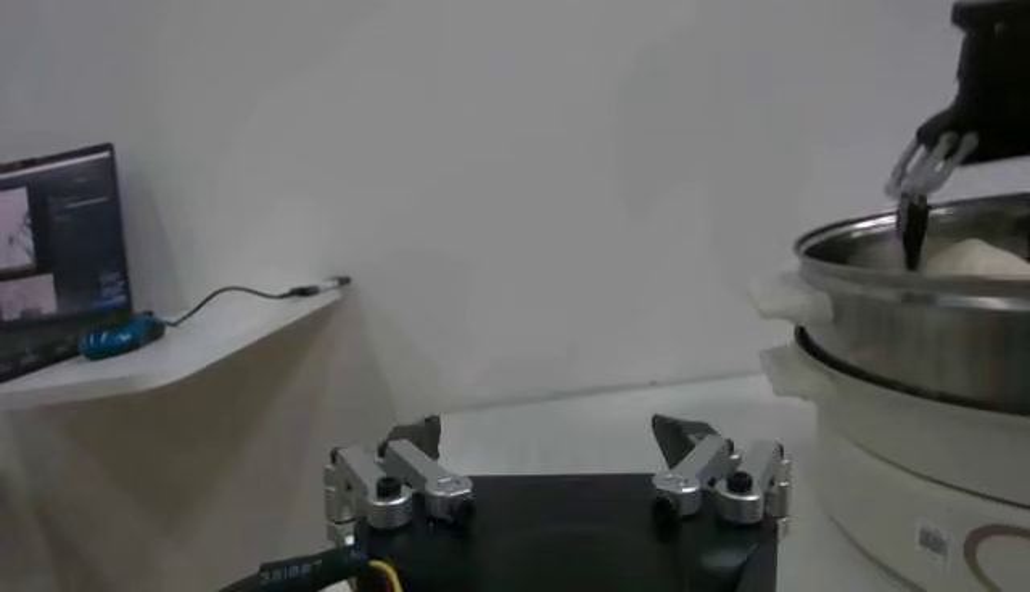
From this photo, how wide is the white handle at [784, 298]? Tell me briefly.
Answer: Close to 58 mm.
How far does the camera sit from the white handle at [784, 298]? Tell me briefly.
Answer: The camera is 369 mm from the white handle at [784, 298].
